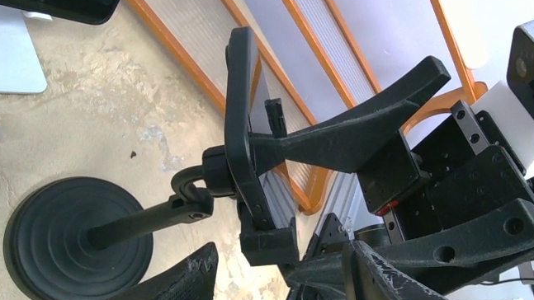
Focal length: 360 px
Approach-axis distance from fingertips to the black phone near (80, 4), please. Report lengths in cm. A rough figure will do. Format: JSON
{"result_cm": 22}
For alignment with the black phone near (80, 4), is a rightward move of the end effector required? Format: JSON
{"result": false}
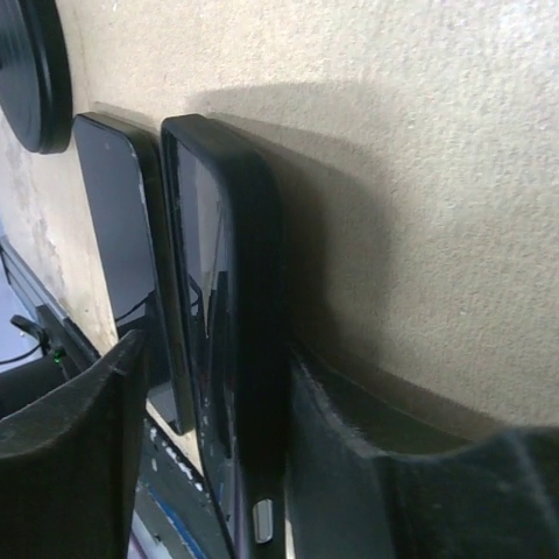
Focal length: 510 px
Approach-axis distance from fingertips to the black folding stand near (16, 47), please. Report lengths in cm. A rough figure will do. Format: JSON
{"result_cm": 15}
For alignment with the black folding stand near (16, 47), is a rightward move of the end effector required? Format: JSON
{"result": false}
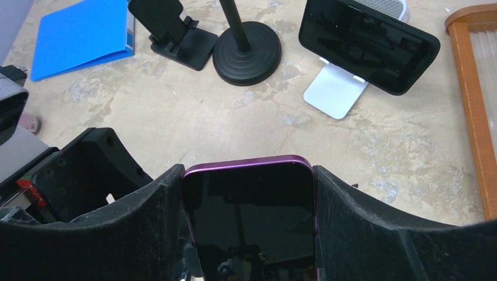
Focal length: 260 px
Approach-axis distance from fingertips to the phone near (364, 41), please. Report lengths in cm. A rough figure will do. Format: JSON
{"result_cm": 19}
For alignment with the phone near (364, 41), is a rightward move of the end effector required? Format: JSON
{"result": true}
